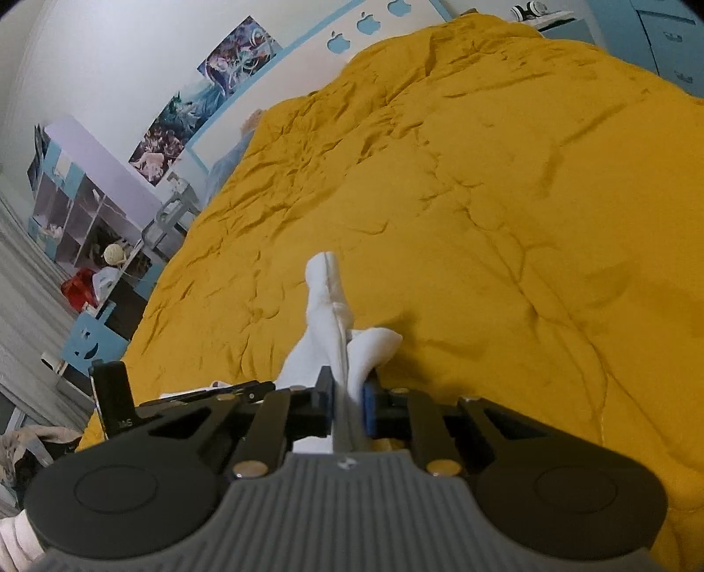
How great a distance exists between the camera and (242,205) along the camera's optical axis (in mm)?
1071

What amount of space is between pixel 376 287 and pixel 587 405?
0.204m

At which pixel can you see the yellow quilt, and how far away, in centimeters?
(484, 198), 26.9 centimeters

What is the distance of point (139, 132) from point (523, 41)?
6.941 ft

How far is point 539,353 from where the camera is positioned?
0.152 metres

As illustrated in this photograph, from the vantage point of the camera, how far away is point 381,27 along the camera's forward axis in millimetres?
1073

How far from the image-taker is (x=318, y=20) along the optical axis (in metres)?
1.120

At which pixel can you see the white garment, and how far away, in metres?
(328, 321), 0.143 metres

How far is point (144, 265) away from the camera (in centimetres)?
191.1

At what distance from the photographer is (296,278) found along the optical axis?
41.6 centimetres

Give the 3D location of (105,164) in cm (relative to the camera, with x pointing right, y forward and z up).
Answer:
(-164.7, 166.6, 90.5)

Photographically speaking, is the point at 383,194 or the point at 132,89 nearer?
the point at 383,194

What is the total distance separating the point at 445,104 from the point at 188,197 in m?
1.789

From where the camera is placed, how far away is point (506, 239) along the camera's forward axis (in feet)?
0.727

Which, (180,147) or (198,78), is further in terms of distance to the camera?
(180,147)

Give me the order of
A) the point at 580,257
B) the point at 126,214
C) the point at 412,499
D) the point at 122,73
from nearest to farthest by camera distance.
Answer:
the point at 412,499, the point at 580,257, the point at 122,73, the point at 126,214

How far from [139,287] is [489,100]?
91.92 inches

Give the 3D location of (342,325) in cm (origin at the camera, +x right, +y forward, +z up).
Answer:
(-0.2, 14.1, -1.2)

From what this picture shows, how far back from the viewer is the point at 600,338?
13.0 cm
